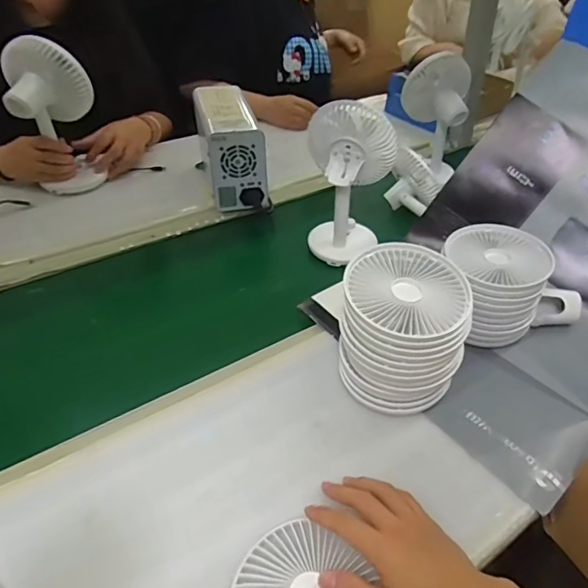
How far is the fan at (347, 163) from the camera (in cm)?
73.0
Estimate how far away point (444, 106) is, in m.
0.887
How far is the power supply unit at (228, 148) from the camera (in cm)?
86.0
